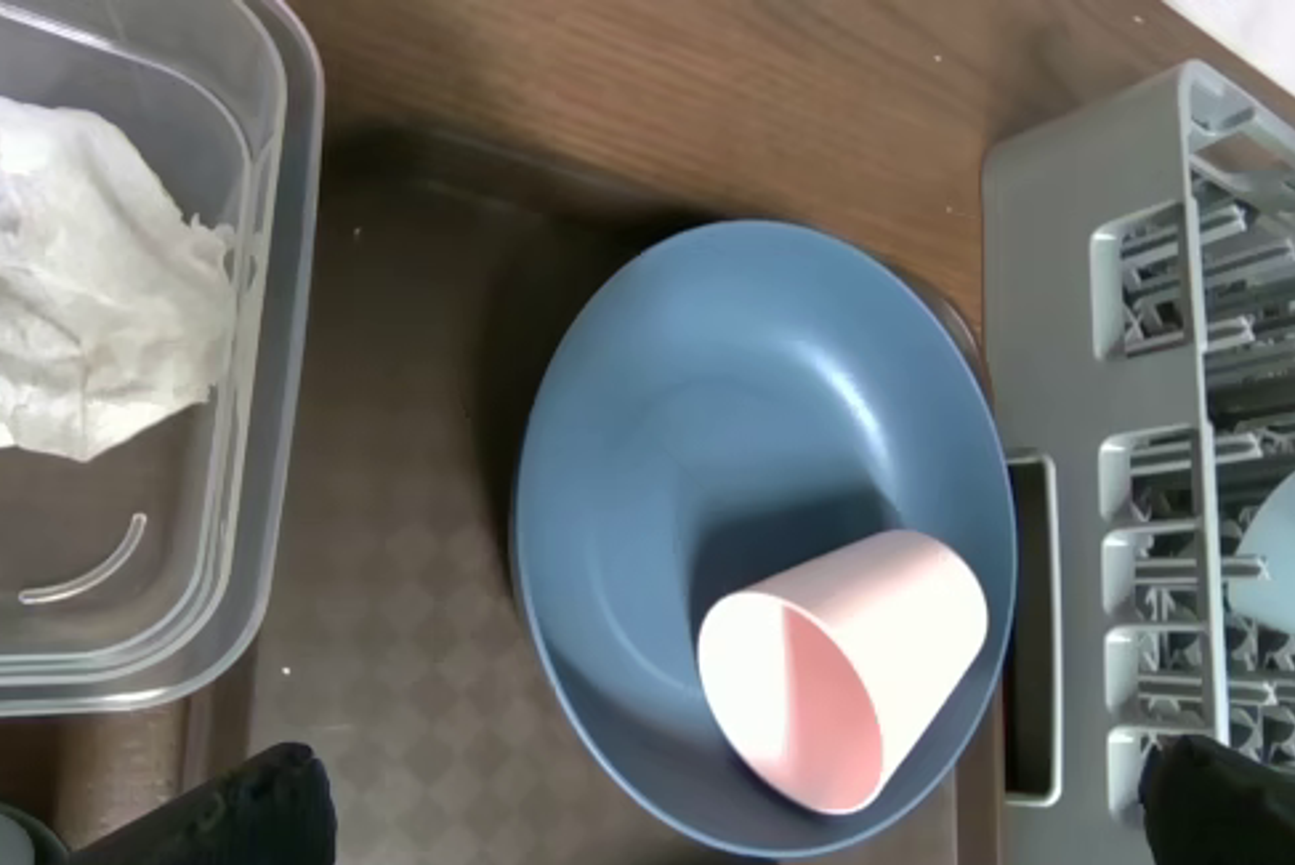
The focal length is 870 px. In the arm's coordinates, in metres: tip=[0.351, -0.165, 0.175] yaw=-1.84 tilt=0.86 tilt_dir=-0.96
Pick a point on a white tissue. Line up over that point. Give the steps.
White tissue: pixel (54, 296)
Spot straight below the gripper: (345, 684)
Error right in the image ≈ -0.071 m
Error up in the image ≈ 0.078 m
Image right, in the arm's axes = (cos(yaw), sin(yaw)) = (cos(-1.84), sin(-1.84)) = (-0.266, -0.964)
Image up, in the arm's axes = (-sin(yaw), cos(yaw)) = (0.964, -0.266)
Move = error right · image right + error up · image up = -0.071 · (-0.266, -0.964) + 0.078 · (0.964, -0.266) = (0.094, 0.048) m
Goal = tip + move = (0.351, -0.165) + (0.094, 0.048) = (0.445, -0.117) m
Length of the move = √(0.094² + 0.048²) = 0.106 m
Already lined up (within 0.02 m)? 0.106 ≥ 0.02, so no
